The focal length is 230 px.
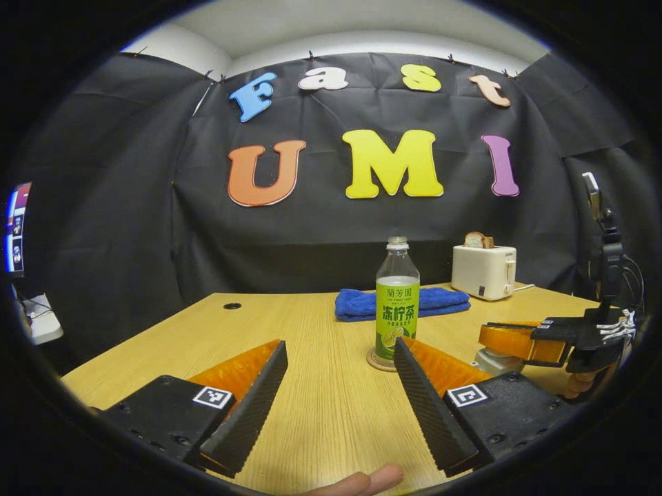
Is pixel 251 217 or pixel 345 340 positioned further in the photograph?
pixel 251 217

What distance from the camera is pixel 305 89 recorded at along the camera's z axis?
2.322ft

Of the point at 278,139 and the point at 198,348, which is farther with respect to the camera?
the point at 278,139

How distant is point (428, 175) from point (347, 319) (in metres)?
0.593

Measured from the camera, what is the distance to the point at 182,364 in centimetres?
23.9

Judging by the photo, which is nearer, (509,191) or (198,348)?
(198,348)

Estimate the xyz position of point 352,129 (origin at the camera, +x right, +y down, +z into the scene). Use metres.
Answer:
(0.073, -0.481, 0.678)

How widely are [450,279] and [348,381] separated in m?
0.618

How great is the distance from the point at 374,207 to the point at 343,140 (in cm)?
29.5

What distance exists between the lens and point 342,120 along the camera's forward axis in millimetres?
683

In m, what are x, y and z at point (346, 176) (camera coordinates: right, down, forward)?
(0.049, -0.264, 0.676)

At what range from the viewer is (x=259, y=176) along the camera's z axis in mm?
706

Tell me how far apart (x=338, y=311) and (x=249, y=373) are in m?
0.380

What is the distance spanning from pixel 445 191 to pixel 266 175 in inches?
24.58

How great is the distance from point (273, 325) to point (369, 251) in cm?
38.9

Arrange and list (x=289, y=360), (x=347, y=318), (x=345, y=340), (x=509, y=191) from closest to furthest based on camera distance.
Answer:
(x=289, y=360) < (x=345, y=340) < (x=347, y=318) < (x=509, y=191)

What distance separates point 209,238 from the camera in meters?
0.701

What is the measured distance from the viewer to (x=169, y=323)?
386 millimetres

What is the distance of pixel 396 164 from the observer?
2.199ft

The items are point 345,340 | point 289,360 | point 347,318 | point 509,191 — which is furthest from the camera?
point 509,191

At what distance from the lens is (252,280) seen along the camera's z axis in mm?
701

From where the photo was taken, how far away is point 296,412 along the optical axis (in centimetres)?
17.1

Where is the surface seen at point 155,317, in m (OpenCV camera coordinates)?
(-0.627, 0.273, 0.562)
